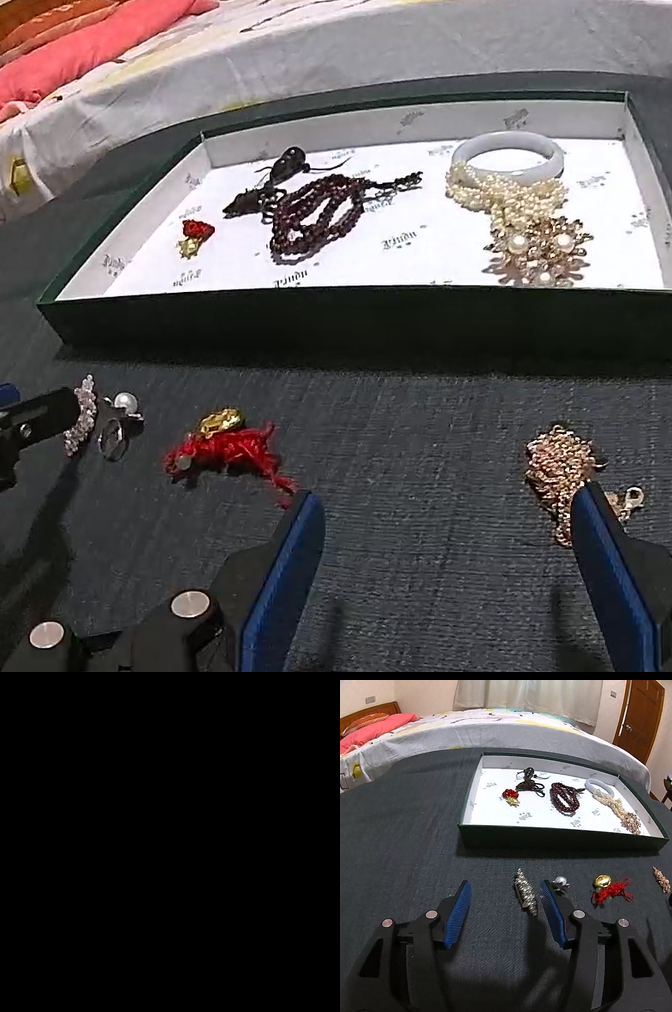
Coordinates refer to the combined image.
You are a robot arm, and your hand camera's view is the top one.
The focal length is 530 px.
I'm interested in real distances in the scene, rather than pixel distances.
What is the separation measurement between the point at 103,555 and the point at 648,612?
7.38 inches

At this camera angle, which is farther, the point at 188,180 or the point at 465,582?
the point at 188,180

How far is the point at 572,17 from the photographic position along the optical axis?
418mm

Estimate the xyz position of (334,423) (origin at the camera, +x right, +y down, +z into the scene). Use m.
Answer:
(-0.001, 0.032, 0.193)

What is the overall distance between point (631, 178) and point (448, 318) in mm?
170

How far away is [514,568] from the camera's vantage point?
0.441 feet

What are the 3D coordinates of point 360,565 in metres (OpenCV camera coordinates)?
(0.005, 0.070, 0.150)

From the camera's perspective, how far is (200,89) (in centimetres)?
63.5

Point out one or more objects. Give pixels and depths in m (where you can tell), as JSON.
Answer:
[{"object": "gold-and-red tassel charm", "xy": [232, 448], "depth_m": 0.186}, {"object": "white bangle", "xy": [514, 160]}, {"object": "green tray", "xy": [373, 323], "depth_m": 0.199}, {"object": "rose-gold chain", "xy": [565, 472]}]

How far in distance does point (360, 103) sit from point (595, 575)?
1.116ft

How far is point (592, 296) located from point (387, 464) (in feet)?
0.29

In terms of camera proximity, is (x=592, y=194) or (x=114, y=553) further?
(x=592, y=194)

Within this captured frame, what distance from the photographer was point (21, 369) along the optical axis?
0.963ft

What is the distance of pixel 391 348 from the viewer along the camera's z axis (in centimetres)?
20.7

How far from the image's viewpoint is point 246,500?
179 mm

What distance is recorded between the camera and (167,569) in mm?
167

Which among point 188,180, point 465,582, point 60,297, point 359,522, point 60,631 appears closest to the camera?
point 60,631

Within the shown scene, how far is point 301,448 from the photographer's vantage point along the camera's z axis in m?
0.19
